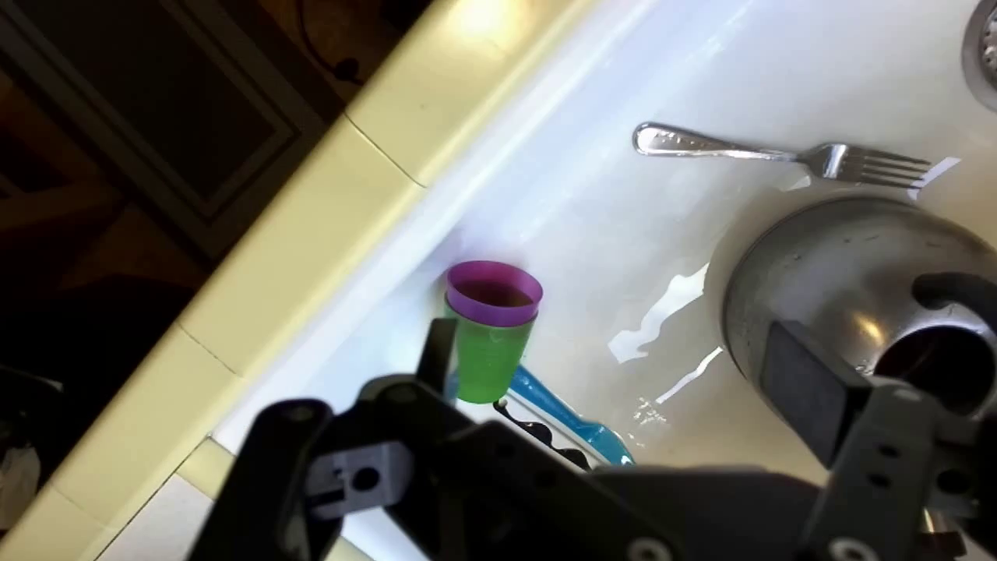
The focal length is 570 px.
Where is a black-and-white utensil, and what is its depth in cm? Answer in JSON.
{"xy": [542, 430], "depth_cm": 53.3}
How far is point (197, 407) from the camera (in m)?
0.345
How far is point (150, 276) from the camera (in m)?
1.379
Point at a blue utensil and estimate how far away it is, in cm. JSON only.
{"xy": [576, 421], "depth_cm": 52.9}
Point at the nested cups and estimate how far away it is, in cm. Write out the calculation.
Pixel: (492, 343)
Edges: (493, 261), (493, 401)
Span in pixels = 401 - 261 = 140 px
Actual span ~ 11.6 cm
Distance = focal length * actual span / span in pixels = 570 * 11.6 / 140 = 47.2 cm
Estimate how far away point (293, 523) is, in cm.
8.2
